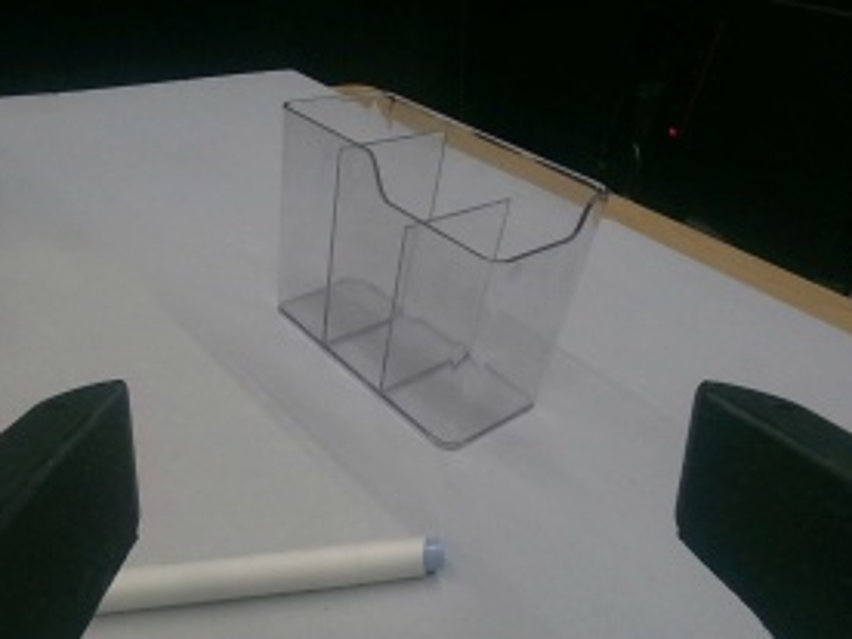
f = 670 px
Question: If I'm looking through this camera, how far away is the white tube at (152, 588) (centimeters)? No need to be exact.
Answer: 20

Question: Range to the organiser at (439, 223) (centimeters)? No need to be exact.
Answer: 25

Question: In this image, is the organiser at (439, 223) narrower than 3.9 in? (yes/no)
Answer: No

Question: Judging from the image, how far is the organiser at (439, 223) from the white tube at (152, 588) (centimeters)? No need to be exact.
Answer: 16

